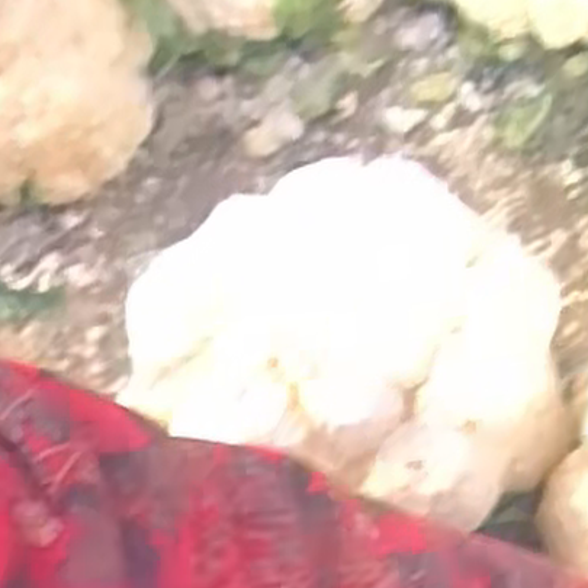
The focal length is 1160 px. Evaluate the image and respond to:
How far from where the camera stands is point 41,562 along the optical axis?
237 millimetres

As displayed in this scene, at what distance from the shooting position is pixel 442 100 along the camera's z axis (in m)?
0.73

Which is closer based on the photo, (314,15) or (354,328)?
(354,328)

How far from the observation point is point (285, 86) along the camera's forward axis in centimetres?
72.8

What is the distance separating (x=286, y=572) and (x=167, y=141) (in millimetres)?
475

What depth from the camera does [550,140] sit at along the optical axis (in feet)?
2.33

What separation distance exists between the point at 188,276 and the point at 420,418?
0.370 ft

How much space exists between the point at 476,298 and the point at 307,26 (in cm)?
31.1

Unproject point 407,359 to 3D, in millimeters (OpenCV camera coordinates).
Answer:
(43, 25, 436)

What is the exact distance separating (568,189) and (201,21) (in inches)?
9.38

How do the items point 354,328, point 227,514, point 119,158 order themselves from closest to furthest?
point 227,514
point 354,328
point 119,158

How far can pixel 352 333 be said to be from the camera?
436 mm

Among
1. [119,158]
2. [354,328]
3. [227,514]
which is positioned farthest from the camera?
[119,158]

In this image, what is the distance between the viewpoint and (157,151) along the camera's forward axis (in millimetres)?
716

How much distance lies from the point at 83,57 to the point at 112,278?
0.12 m

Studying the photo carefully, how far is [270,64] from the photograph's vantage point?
2.382ft

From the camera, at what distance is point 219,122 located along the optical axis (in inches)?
28.50

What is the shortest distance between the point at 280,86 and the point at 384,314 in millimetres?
320

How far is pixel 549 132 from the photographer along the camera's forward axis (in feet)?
2.33

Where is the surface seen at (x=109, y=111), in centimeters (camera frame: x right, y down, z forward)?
(-9.6, -9.5, 61.2)

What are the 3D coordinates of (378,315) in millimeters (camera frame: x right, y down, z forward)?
(32, 8, 441)

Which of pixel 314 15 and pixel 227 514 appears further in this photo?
pixel 314 15
